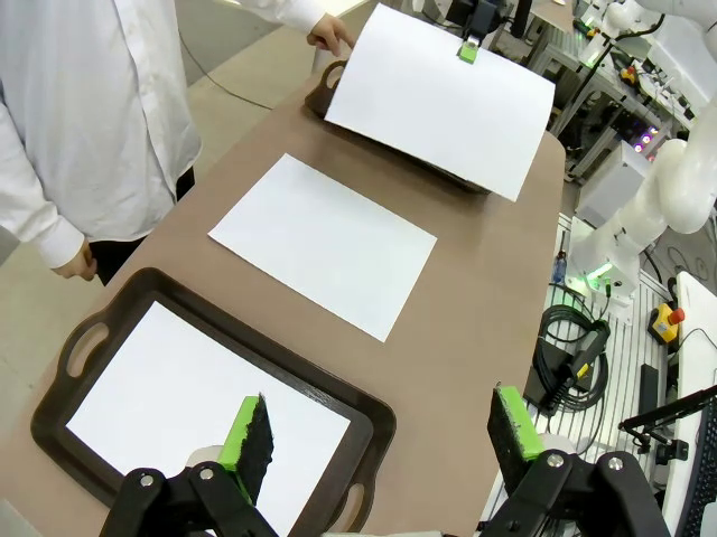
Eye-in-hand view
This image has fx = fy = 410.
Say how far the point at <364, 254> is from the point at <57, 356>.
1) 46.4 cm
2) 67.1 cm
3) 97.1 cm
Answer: 1
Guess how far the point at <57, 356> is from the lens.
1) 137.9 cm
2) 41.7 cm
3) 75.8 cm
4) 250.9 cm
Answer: 2
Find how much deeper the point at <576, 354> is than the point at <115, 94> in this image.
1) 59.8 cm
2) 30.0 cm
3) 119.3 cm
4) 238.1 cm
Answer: 2
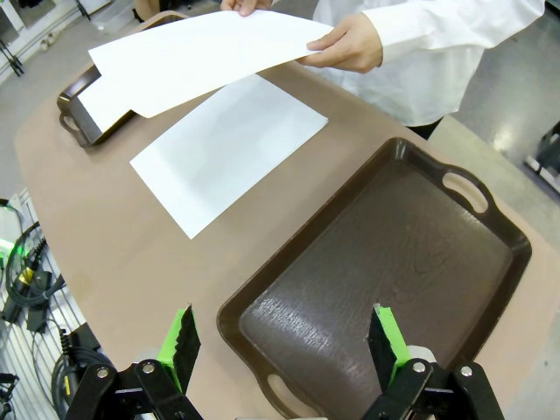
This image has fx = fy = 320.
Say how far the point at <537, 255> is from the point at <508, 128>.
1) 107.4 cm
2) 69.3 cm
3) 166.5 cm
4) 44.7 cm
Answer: 3
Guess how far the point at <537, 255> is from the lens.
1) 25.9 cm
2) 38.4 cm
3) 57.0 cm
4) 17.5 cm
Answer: 2
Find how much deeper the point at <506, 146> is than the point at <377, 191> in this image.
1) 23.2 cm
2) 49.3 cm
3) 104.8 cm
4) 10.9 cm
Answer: 3
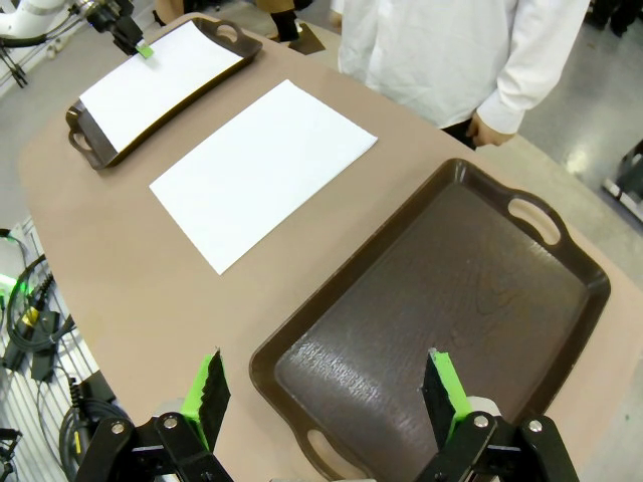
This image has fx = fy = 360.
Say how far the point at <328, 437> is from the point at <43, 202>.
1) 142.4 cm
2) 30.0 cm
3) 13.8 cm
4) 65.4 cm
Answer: 4
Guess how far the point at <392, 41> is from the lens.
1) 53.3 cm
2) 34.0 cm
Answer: 1
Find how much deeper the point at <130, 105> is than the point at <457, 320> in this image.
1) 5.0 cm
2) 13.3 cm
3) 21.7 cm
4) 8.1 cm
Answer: 3
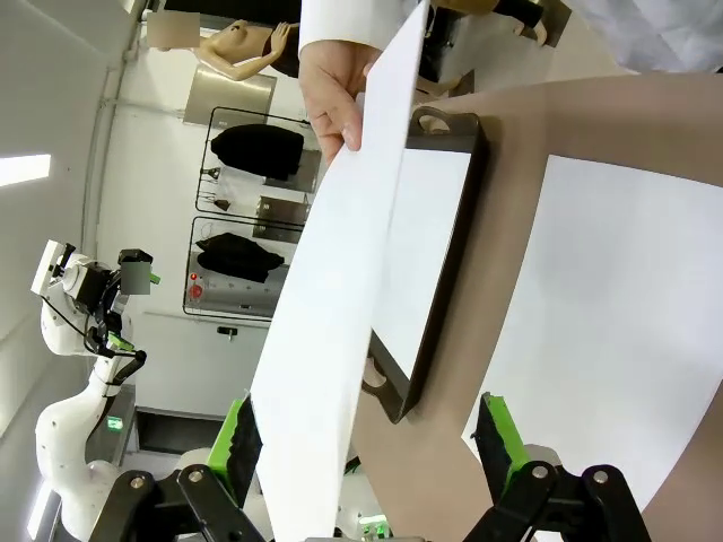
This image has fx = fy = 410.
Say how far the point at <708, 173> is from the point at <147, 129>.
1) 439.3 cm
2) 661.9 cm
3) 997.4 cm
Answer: 1
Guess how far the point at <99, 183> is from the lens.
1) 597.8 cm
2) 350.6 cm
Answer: 2
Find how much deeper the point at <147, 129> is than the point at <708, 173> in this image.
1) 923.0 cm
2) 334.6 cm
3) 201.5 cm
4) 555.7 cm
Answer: 2
